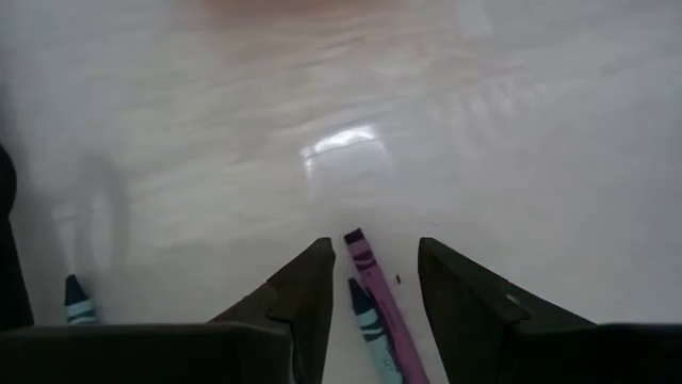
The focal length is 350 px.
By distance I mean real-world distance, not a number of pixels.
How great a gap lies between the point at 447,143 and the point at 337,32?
0.065m

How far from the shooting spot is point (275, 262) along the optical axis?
0.137 metres

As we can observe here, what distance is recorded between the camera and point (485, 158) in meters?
0.143

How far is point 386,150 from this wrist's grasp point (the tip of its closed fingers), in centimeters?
4.9

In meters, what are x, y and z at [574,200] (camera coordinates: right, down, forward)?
(0.097, 0.002, 0.143)

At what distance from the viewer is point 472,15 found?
0.146 metres

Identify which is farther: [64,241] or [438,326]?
[64,241]

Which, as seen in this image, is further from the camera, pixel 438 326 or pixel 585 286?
pixel 585 286

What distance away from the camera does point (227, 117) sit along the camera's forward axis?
139mm

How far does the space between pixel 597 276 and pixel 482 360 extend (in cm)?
10.8

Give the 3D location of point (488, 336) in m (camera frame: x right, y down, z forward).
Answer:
(0.027, 0.026, 0.064)

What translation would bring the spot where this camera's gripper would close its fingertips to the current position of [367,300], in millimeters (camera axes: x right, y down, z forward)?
(-1, 21, 22)

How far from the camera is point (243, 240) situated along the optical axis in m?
0.137

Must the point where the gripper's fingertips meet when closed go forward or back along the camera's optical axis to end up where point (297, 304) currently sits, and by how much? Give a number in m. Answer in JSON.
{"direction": "back", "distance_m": 0.044}

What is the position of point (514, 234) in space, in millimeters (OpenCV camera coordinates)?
(70, 16, 141)

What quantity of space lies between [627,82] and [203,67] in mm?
179

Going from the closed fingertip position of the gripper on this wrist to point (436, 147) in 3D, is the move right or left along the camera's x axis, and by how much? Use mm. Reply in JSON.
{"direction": "right", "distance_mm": 28}

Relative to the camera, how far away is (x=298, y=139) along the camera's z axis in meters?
0.140

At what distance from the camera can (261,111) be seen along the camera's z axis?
140 mm

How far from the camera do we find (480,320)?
67mm

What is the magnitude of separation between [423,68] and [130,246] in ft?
0.454

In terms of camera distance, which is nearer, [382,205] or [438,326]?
[438,326]

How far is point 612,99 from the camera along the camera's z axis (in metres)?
0.146

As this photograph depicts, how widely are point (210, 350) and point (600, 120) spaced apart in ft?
0.564

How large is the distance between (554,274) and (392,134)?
88 mm
